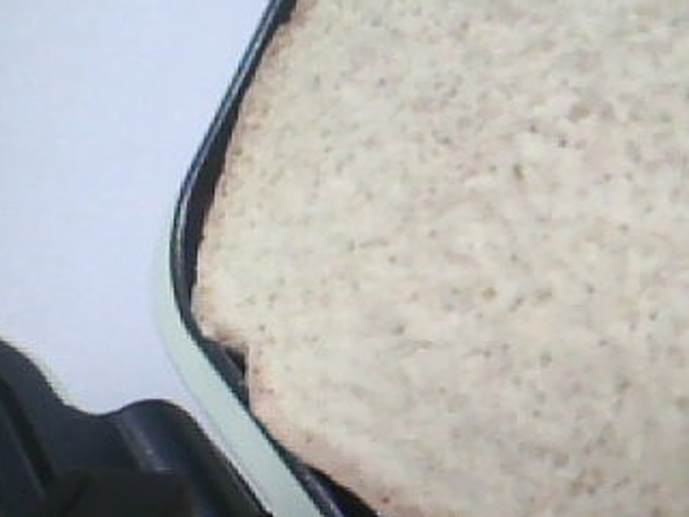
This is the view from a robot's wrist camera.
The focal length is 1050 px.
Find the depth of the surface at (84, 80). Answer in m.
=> 0.402 metres
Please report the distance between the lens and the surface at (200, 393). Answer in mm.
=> 209 millimetres
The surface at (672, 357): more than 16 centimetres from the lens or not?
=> no
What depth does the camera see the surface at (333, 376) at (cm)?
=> 16.2 centimetres
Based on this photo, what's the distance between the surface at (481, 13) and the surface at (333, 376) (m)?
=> 0.059 metres
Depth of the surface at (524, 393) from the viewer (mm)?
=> 134 millimetres
